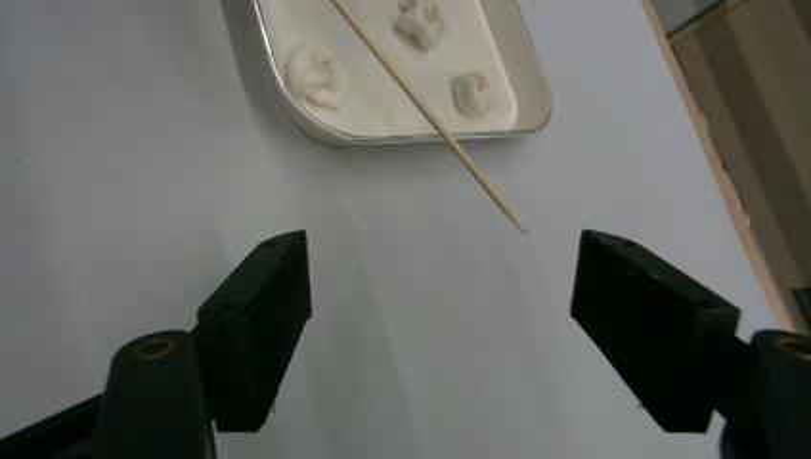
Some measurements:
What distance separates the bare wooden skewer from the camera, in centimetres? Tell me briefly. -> Approximately 17 centimetres.
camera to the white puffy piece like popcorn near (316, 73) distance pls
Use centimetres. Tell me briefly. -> Roughly 15 centimetres.
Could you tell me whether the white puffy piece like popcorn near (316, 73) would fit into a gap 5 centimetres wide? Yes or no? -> Yes
